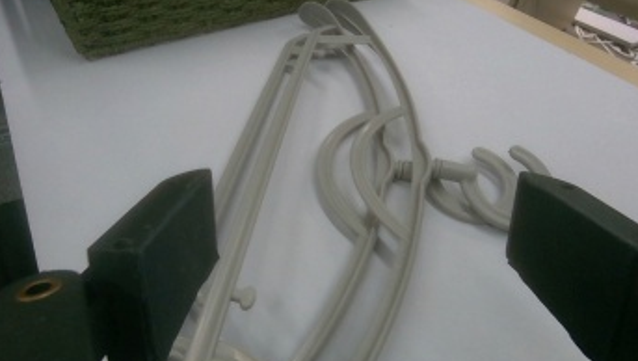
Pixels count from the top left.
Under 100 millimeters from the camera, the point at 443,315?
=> no
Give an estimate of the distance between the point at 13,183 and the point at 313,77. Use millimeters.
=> 1075 millimeters
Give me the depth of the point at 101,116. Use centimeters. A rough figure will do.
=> 29 centimeters
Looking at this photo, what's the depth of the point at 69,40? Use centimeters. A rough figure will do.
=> 36 centimeters
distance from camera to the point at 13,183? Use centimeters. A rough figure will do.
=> 106 centimeters
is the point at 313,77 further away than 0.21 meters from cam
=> yes
